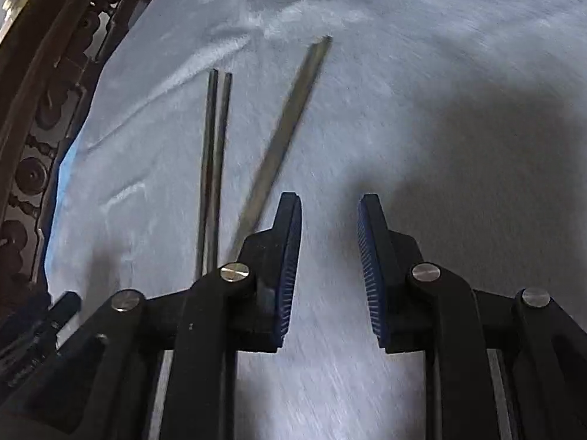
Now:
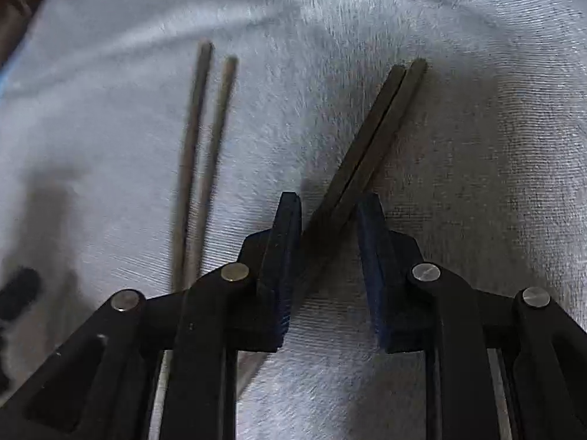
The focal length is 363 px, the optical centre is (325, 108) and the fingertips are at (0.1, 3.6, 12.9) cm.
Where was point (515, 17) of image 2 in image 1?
out of view
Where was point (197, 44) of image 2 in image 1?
[208, 72]
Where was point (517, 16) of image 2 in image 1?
out of view
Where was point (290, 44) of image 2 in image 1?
[259, 53]
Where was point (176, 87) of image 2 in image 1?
[198, 103]
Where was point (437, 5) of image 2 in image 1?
[335, 0]
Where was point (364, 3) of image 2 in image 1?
[295, 15]
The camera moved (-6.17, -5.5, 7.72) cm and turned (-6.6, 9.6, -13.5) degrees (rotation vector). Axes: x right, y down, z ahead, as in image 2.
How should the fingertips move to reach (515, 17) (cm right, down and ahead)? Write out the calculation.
Match in image 1: out of view, so can't triangulate
Depth by eye ≈ 13.7 cm
Right of the camera ≈ 8.1 cm
Down from the camera ≈ -3.9 cm
Offset = (right, down, depth) − fingertips = (8.1, -3.9, 13.7) − (0.1, 3.6, 12.9) = (8.0, -7.5, 0.8) cm
Between the fingers? no
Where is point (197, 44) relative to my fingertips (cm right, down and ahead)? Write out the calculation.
Match in image 1: (208, 72)
Lens distortion: small
Without the rotation = (208, 72) rotated by (6.6, -9.6, 13.5) degrees = (151, -11)
Disparity in y = -11 − 44 = -55 px
Pixels from centre = -11 − 108 = -119 px
Depth = (focal length × move down − pixels from centre × move ahead) / disparity = (363 × (-5.5) − (-119) × 7.72) / (-55) = (-1996.5 − (-918.68)) / (-55) = -1077.82 / (-55) = 19.6 cm
Right of the camera ≈ -7.3 cm
Down from the camera ≈ -3.6 cm
Offset = (right, down, depth) − fingertips = (-7.3, -3.6, 19.6) − (0.1, 3.6, 12.9) = (-7.4, -7.2, 6.7) cm
Between the fingers? no
